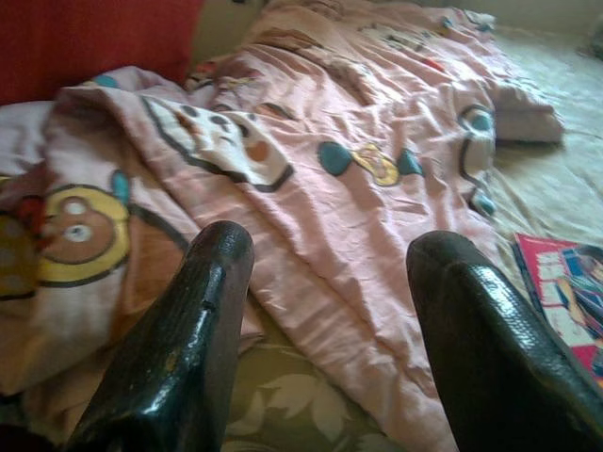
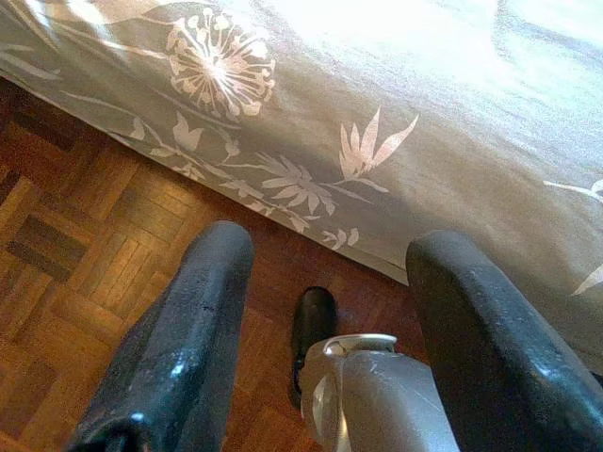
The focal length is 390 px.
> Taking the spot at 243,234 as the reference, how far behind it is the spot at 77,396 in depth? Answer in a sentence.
Depth difference is 55.6 cm.
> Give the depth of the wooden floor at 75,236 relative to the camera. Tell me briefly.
About 68.8 cm from the camera.
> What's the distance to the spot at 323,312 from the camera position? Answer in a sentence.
I'd say 63.4 cm.
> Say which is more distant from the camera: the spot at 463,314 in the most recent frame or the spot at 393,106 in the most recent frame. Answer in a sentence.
The farther one is the spot at 393,106 in the most recent frame.
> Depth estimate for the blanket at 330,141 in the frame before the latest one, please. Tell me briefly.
Somewhere near 46.6 cm.
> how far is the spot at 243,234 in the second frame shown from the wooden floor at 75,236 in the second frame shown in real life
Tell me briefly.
71.2 cm or so.
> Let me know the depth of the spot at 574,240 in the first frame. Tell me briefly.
47.9 cm.
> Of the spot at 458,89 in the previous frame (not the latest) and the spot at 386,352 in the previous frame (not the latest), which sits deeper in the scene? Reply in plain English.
The spot at 458,89 in the previous frame (not the latest), I'd say.
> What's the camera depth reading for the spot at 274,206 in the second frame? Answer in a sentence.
The camera is 43.3 cm from the spot at 274,206 in the second frame.
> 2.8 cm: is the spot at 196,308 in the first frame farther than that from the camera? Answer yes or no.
yes
